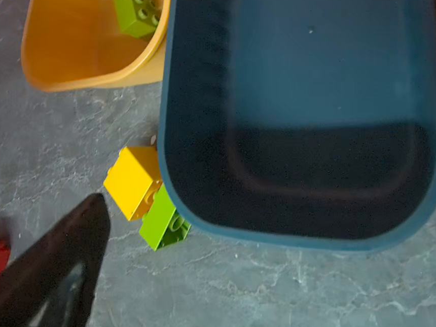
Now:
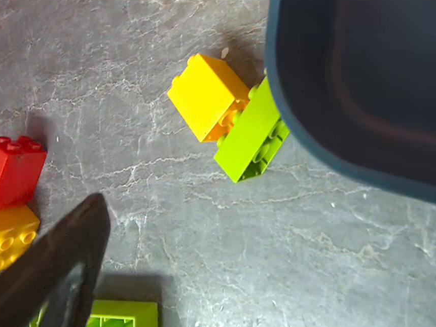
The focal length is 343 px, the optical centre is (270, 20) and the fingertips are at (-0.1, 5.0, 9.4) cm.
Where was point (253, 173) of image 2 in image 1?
[174, 240]
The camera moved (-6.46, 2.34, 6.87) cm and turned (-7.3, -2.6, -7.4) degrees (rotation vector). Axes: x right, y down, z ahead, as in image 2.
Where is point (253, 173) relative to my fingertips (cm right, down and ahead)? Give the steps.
In image 1: (174, 240)
Lens distortion: small
Corrected for the turn = (174, 240) rotated by (7.3, 2.6, 7.4) degrees = (174, 169)
Shift in x = 174 - 253 = -79 px
Pixels from centre = 174 - 270 = -96 px
Depth = (focal length × move right - pixels from centre × move ahead) / shift = (343 × (-6.46) - (-96) × 6.87) / (-79) = (-2215.78 - (-659.52)) / (-79) = -1556.26 / (-79) = 19.7 cm
Right of the camera ≈ -1.0 cm
Down from the camera ≈ 8.3 cm
From the fingertips = (right, down, depth) - fingertips = (-1.0, 8.3, 19.7) - (-0.1, 5.0, 9.4) = (-0.9, 3.3, 10.3) cm
Between the fingers? no
